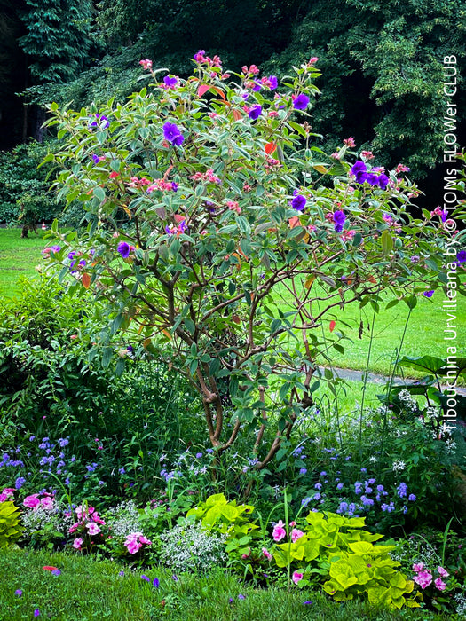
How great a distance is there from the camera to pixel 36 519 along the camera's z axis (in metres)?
2.43

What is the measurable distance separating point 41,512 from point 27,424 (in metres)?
0.86

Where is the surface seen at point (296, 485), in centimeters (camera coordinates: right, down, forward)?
(30, 83, 264)

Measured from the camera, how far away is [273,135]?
7.46ft

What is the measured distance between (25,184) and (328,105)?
1173 cm

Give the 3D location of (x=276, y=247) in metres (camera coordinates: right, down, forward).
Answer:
(0.19, -0.28, 2.44)

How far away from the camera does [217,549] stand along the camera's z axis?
2135 millimetres

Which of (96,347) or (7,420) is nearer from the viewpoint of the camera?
(96,347)

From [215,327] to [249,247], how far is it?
0.90 meters

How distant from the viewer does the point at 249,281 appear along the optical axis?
2709 millimetres

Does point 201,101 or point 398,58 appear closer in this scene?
point 201,101

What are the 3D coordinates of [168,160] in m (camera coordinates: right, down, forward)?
(-0.27, -0.62, 2.32)

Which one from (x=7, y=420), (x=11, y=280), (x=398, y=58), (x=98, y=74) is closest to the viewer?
(x=7, y=420)

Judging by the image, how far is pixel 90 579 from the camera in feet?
6.72

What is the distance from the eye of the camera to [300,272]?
2365 millimetres

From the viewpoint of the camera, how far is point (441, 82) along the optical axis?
1157 cm

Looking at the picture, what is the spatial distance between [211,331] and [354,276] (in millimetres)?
805

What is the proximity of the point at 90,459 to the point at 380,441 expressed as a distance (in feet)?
4.96

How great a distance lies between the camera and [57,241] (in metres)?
2.63

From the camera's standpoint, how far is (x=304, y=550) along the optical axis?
6.69 feet

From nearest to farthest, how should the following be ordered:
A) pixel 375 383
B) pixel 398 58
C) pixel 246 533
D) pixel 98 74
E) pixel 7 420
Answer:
pixel 246 533 < pixel 7 420 < pixel 375 383 < pixel 398 58 < pixel 98 74

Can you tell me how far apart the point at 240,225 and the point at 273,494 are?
1.26m

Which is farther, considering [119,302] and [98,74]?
[98,74]
